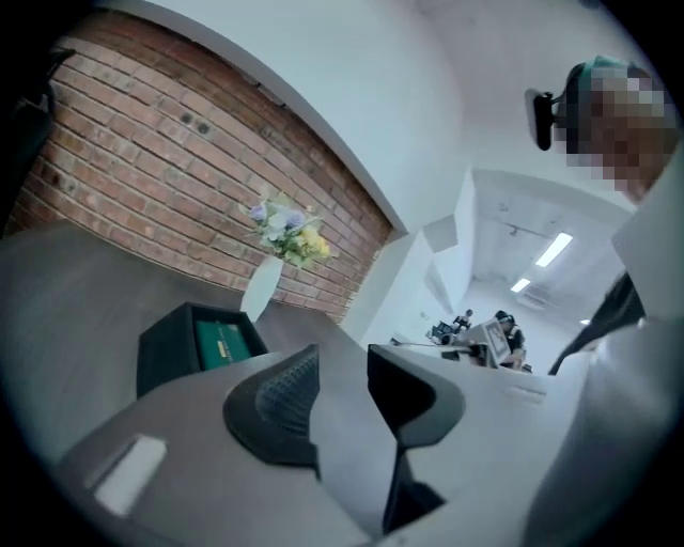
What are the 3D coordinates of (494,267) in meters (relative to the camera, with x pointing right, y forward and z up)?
(4.120, 3.471, 0.110)

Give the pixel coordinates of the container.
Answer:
(160,352)

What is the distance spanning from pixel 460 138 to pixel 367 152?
4.032ft

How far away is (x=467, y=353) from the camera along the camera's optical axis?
165 mm

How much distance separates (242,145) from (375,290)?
93.8 centimetres

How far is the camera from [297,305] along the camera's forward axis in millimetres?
766

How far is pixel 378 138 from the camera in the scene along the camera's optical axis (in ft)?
1.780

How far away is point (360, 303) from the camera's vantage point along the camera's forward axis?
100.2 centimetres

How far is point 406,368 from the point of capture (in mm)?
72

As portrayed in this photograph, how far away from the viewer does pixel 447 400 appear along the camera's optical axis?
0.151 ft

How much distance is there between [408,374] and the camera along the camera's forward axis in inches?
2.68

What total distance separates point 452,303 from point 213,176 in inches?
162.13

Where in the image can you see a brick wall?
[140, 181]

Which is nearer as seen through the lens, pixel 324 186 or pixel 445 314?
pixel 324 186

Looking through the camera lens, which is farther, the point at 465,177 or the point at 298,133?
the point at 465,177

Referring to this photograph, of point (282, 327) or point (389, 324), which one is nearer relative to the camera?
point (282, 327)

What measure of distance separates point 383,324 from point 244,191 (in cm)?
102.6

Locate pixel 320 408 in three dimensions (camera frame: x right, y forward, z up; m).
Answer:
(-0.049, 0.274, -0.285)

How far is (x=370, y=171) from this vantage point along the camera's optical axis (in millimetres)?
585
